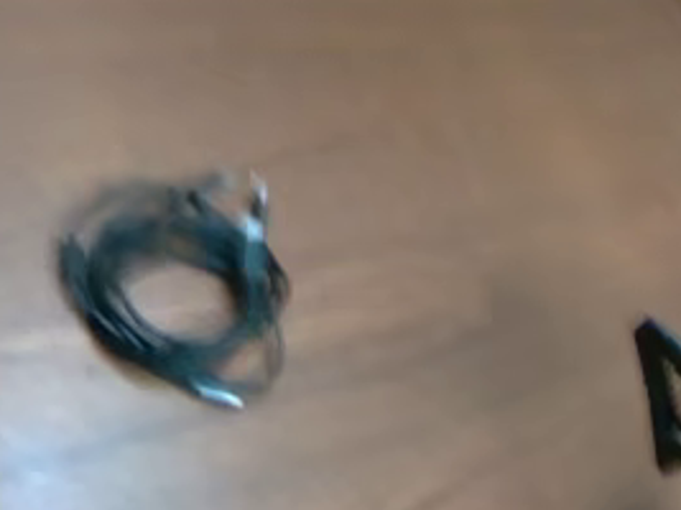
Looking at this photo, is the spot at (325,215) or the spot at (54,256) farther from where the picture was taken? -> The spot at (325,215)
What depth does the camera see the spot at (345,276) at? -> Around 62.1 cm
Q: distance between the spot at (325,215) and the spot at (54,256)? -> Around 20.6 cm
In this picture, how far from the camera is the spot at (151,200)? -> Around 58.2 cm
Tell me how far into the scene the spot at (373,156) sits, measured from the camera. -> Around 69.3 cm
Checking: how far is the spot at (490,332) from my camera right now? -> Around 65.5 cm
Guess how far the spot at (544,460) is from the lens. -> Around 61.9 cm
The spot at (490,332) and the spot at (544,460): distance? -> Around 10.1 cm
